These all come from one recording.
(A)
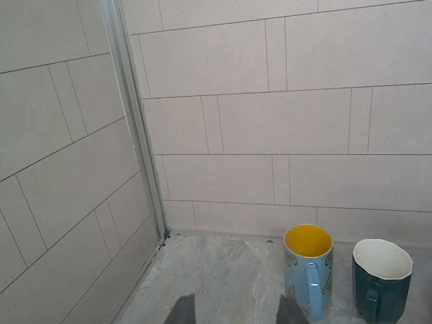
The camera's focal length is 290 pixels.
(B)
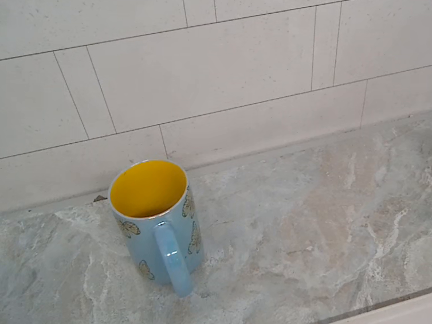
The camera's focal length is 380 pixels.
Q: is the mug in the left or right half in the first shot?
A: right
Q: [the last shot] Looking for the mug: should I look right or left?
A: left
